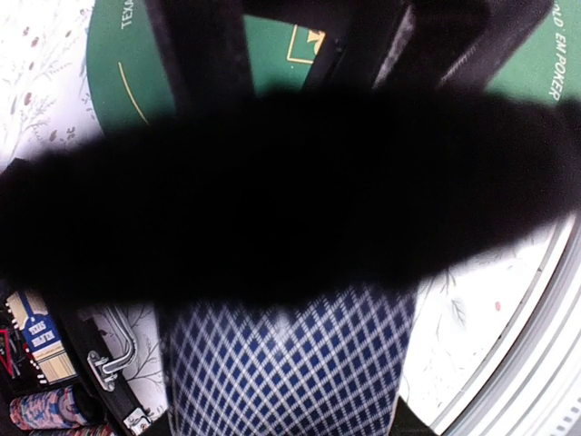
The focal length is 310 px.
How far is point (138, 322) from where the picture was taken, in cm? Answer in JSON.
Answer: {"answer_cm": 21.2}
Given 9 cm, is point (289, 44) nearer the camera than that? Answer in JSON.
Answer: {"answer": false}
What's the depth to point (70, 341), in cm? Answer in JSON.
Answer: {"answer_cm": 18.5}
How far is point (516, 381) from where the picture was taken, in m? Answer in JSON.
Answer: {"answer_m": 0.176}
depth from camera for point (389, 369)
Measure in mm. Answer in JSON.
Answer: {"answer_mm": 52}
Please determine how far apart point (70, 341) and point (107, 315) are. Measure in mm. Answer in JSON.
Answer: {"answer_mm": 40}
